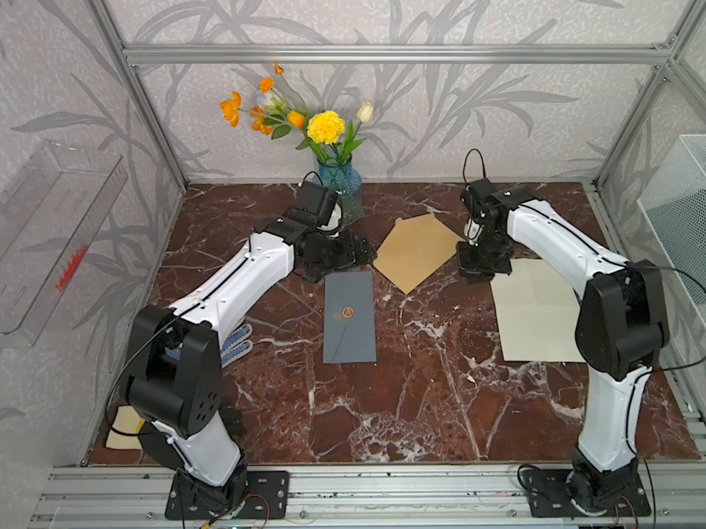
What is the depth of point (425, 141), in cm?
118.3
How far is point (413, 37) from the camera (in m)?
0.958
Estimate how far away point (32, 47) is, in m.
0.738
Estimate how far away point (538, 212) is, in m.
0.660
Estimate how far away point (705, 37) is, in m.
0.894
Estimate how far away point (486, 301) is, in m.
0.995
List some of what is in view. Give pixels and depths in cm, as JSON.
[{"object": "yellow orange flower bouquet", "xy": [273, 110], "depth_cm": 102.9}]
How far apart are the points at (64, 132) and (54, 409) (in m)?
0.504
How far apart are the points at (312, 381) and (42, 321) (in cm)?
46.8
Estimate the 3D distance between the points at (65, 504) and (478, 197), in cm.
88.4
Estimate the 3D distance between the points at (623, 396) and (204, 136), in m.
1.067
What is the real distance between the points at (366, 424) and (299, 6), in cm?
84.3
